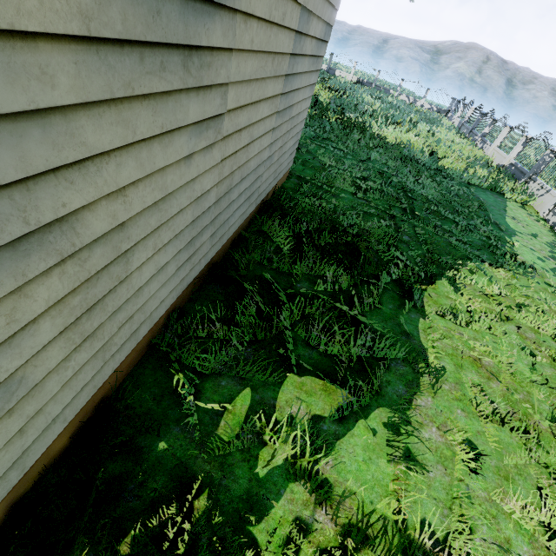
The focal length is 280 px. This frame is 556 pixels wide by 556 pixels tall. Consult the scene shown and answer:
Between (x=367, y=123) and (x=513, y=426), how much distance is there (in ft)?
57.5

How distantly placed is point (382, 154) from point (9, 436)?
47.8 feet

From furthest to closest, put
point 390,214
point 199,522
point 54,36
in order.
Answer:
point 390,214, point 199,522, point 54,36

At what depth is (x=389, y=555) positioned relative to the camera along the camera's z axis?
97.7 inches

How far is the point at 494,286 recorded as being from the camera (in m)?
6.44

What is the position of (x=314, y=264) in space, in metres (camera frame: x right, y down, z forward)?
(0.70, -0.26, 5.38)

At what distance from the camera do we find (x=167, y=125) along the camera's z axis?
77.5 inches

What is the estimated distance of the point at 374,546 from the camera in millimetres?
2486

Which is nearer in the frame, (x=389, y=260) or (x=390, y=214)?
(x=389, y=260)

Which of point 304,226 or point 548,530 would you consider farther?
point 304,226

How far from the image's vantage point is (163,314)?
333 centimetres

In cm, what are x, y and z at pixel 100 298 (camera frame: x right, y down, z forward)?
(-129, 15, 201)

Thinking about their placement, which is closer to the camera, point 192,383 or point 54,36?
point 54,36

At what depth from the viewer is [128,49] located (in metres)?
1.45

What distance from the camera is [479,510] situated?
117 inches

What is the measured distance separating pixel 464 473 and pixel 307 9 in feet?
20.7

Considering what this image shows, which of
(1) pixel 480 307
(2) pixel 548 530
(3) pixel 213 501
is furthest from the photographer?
(1) pixel 480 307

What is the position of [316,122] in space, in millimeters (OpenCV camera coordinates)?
(1900, -7665, 13664)

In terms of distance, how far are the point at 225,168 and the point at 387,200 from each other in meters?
7.07

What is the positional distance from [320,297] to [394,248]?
281cm

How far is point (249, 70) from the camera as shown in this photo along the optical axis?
2.89 m

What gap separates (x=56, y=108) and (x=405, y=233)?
768 centimetres

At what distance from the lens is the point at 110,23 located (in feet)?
4.25
